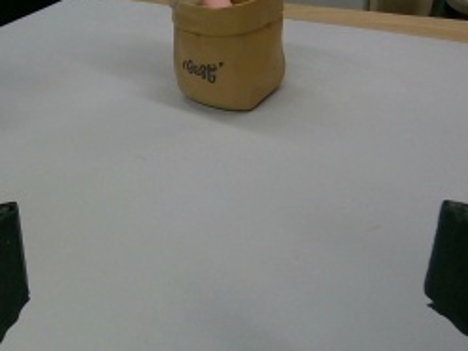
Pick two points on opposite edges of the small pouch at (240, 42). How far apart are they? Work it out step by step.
Physical size ≈ 7.6 cm
Edge pixels: (175, 44), (282, 41)
Size in the image = √((282 - 175)² + (44 - 41)²) = 107 px
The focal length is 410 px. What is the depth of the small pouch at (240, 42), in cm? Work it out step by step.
Depth = focal length × physical size / size in the image = 410 × 7.6 / 107 = 29.1 cm
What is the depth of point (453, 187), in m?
0.208
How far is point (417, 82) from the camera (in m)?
0.291
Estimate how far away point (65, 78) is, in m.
0.410
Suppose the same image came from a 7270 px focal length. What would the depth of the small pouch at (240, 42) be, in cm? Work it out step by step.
Depth = focal length × physical size / size in the image = 7270 × 7.6 / 107 = 516.4 cm
